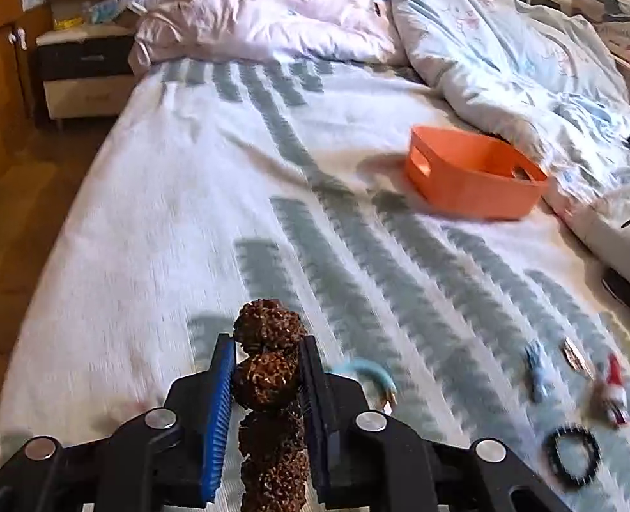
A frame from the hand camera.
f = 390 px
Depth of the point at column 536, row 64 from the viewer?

It's about 45.1 inches away.

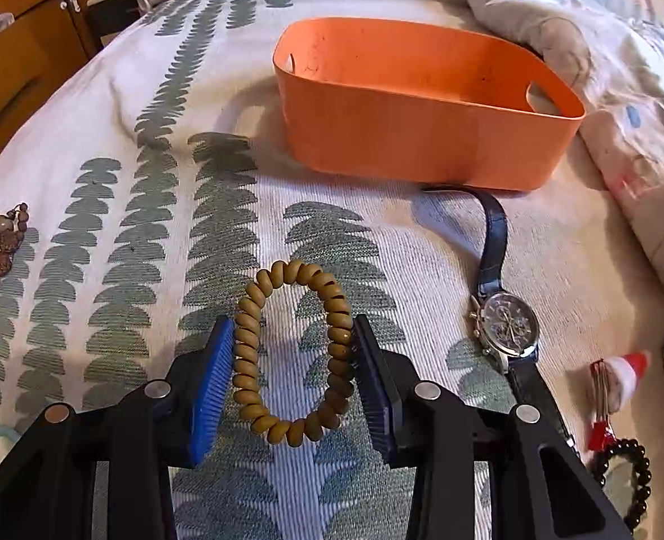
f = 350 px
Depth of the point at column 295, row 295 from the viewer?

It's about 6.6 inches away.

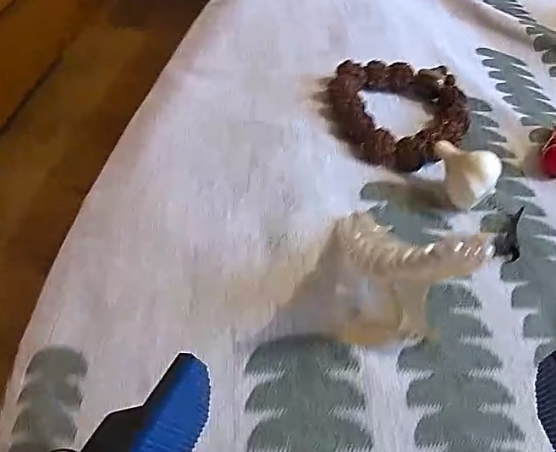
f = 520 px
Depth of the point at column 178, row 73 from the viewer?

It's about 15.9 inches away.

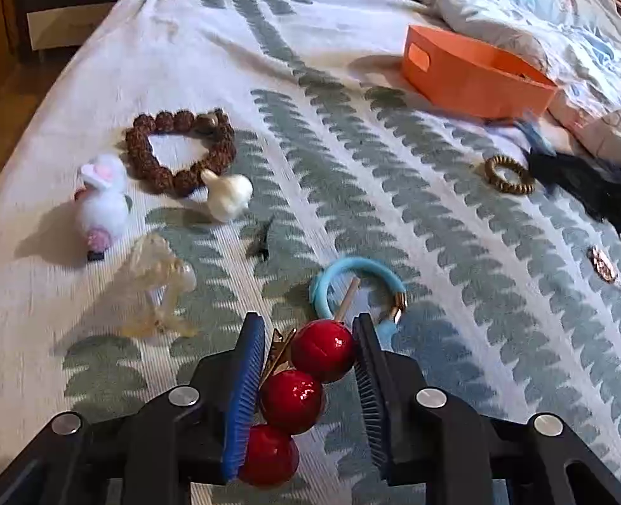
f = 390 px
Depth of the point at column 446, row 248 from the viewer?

It's about 11.0 inches away.

